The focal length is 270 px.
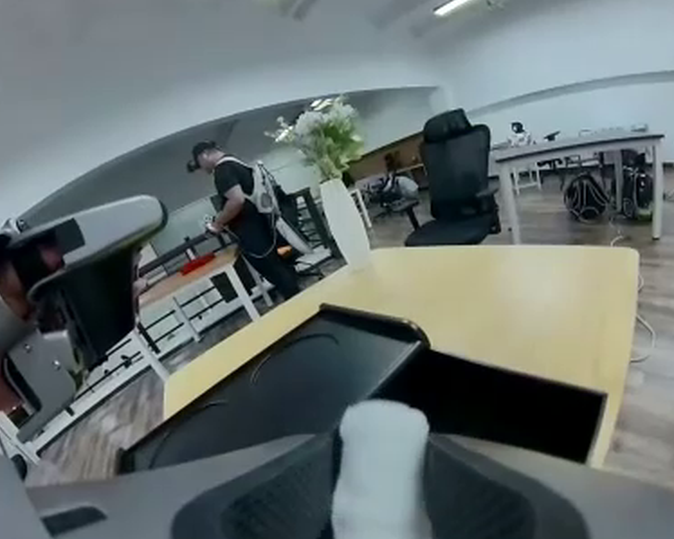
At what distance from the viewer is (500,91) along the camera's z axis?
153.32 inches

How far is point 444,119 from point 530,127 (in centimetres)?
379.7

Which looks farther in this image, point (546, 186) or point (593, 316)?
point (546, 186)

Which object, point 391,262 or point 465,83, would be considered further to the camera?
point 465,83

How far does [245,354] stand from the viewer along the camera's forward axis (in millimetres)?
474

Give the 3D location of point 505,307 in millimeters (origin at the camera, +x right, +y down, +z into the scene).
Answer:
(212, 45, 301)

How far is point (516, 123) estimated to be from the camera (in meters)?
3.519

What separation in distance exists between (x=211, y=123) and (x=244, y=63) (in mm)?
875

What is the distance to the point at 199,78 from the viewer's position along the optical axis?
278.2cm

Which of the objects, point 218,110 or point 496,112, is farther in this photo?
point 496,112

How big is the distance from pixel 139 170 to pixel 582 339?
7847 mm

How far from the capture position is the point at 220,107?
9.677ft

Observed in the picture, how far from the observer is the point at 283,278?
2.312 meters

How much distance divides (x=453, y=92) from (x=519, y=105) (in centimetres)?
132.6

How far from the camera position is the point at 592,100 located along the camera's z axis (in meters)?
2.790

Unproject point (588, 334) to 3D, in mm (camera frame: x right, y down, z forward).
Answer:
(251, 60, 200)

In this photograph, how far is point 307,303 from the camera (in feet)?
1.911

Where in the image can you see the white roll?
[386, 529]
